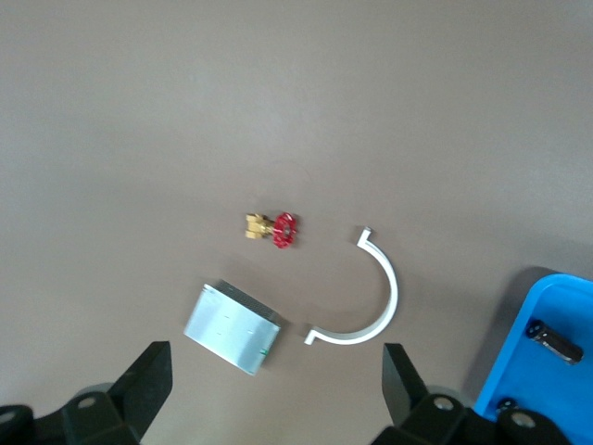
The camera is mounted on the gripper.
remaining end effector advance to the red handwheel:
34.6 centimeters
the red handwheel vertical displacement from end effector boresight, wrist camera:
up: 3.2 centimeters
